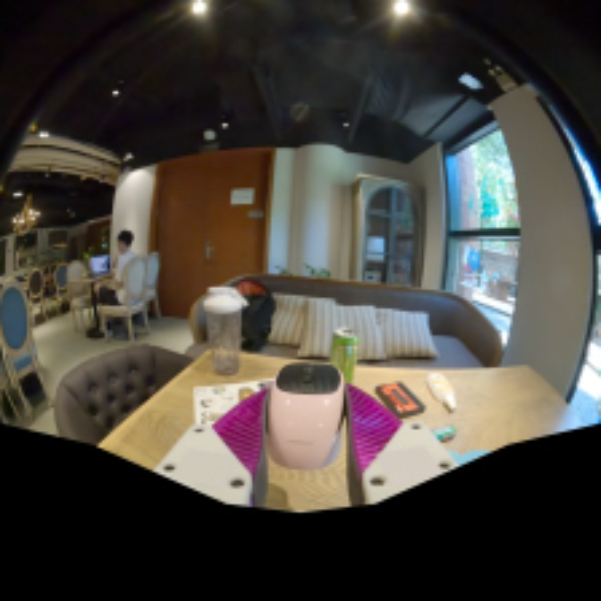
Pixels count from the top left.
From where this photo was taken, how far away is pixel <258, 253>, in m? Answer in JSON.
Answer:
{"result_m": 3.09}
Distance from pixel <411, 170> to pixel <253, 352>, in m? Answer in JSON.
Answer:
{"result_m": 3.11}
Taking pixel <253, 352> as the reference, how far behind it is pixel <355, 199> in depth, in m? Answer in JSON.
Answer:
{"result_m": 1.38}
